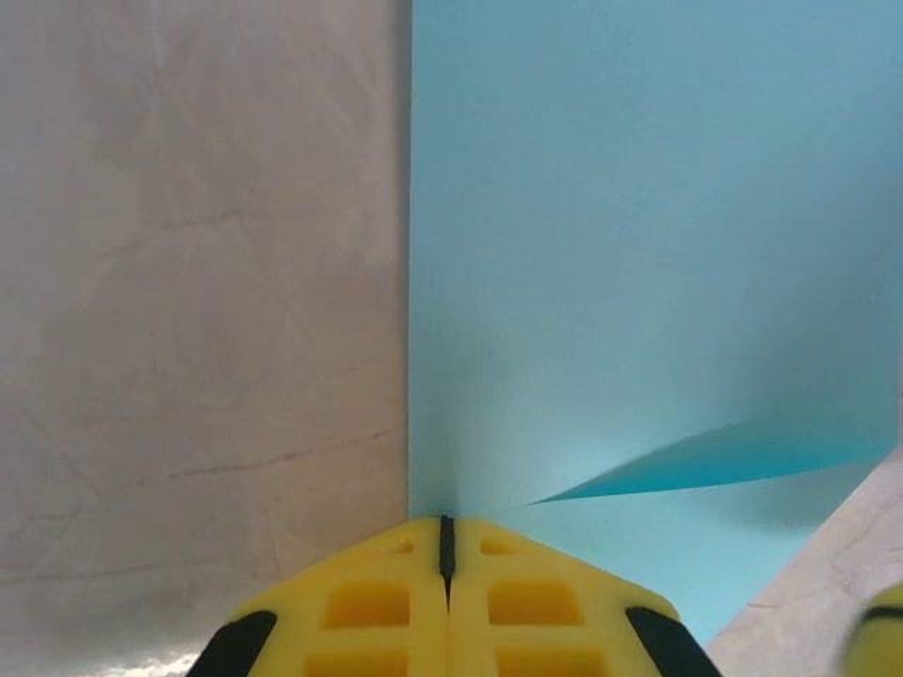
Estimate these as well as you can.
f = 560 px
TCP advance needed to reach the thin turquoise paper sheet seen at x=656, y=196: 1.8 cm
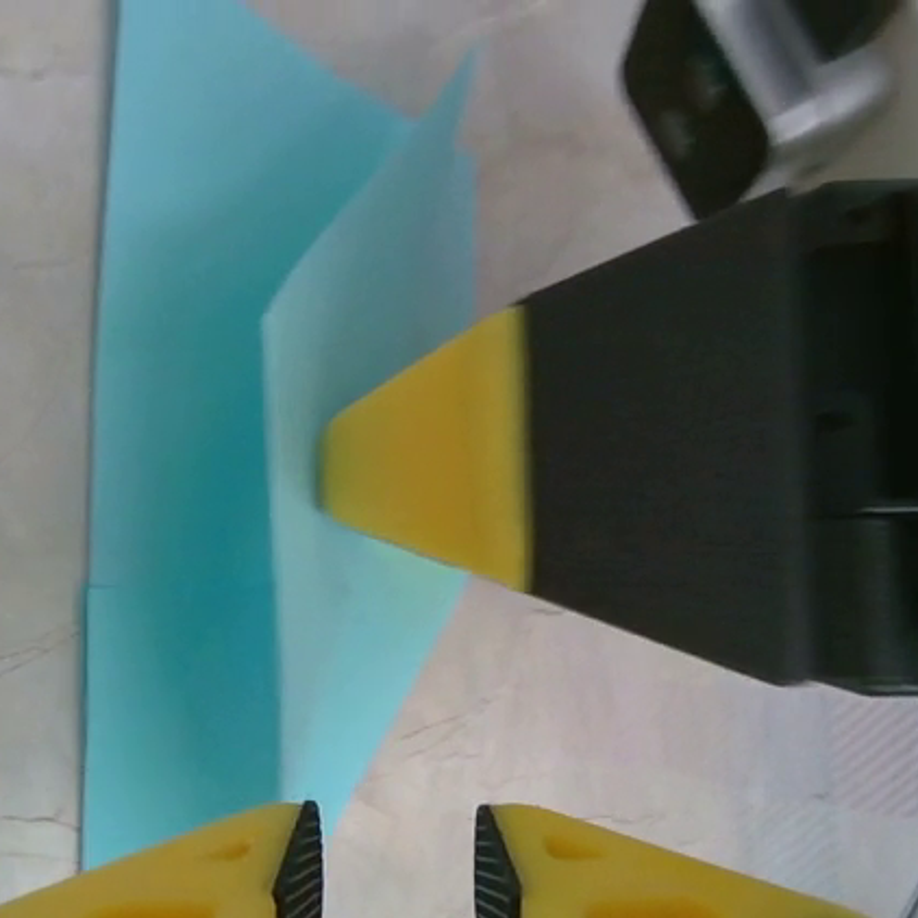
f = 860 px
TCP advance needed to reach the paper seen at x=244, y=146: 10.0 cm
